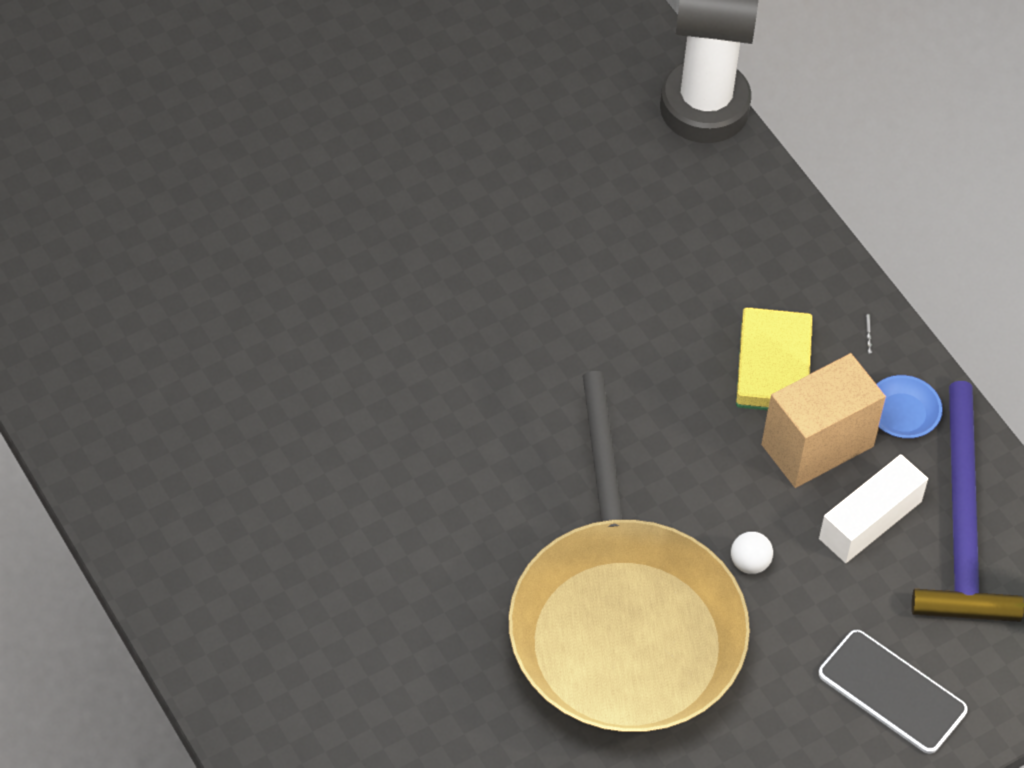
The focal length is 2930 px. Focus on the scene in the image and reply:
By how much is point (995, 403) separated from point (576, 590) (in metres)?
1.247

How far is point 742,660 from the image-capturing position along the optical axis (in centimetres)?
289.8

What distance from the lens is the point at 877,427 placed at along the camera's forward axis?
306.1 cm

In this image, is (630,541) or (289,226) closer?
(630,541)

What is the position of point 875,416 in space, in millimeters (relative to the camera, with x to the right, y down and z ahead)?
(377, 34, 3036)

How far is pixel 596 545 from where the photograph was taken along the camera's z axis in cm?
298.9

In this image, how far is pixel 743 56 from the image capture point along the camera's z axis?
4389 millimetres

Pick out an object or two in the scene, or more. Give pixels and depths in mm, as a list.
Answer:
- ball (751, 552): 2972 mm
- box (823, 420): 2993 mm

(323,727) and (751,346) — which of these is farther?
(751,346)

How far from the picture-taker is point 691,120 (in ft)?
10.779

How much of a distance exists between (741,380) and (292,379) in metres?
0.478

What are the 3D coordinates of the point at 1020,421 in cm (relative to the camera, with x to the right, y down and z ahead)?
(70.2, 5.2, 404.3)

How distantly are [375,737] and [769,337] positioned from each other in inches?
24.52

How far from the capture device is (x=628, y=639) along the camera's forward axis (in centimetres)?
295.4

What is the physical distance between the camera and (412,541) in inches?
118.66

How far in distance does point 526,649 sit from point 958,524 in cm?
47.2

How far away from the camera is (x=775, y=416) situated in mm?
3025
